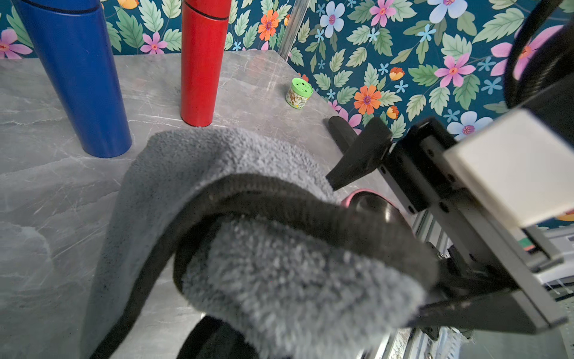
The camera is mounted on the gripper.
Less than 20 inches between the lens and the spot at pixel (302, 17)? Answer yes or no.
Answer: No.
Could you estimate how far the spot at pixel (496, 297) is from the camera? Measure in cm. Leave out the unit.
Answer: 9.8
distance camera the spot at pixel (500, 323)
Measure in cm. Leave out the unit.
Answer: 9.8
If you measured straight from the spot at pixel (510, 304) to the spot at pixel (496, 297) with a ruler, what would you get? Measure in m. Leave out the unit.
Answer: 0.005
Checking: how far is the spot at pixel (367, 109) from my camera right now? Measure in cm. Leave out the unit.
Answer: 67.5
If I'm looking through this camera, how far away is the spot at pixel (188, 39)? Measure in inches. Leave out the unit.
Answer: 11.5
